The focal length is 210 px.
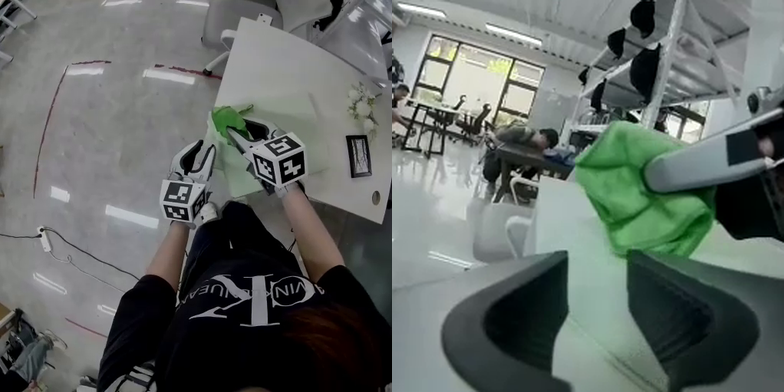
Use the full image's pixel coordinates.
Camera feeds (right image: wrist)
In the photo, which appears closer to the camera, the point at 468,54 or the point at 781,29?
the point at 781,29

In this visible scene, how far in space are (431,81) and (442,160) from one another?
104.73 inches

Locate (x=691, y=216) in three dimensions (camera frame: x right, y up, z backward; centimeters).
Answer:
(6.9, -1.6, -13.8)

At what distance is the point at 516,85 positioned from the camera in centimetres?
411.4

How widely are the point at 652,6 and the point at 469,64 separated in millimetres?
4574

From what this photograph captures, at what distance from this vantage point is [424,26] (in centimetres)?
335.2

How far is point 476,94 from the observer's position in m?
4.080

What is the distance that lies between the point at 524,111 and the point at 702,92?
398.0 centimetres

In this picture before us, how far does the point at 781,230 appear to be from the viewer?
5.13 inches

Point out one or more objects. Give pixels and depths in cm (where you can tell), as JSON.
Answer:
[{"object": "board", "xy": [605, 351]}, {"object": "cloth", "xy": [638, 200], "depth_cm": 15.9}]

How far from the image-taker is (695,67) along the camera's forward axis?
0.883 metres

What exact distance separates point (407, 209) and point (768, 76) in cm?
251.6

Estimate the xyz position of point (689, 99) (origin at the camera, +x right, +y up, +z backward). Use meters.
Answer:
(0.786, 0.718, -1.422)

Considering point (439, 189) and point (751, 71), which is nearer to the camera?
point (751, 71)

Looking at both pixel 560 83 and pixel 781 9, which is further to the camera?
pixel 560 83

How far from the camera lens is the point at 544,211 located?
1.249ft

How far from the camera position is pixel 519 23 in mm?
3198

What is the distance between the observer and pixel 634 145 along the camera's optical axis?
15.6 cm
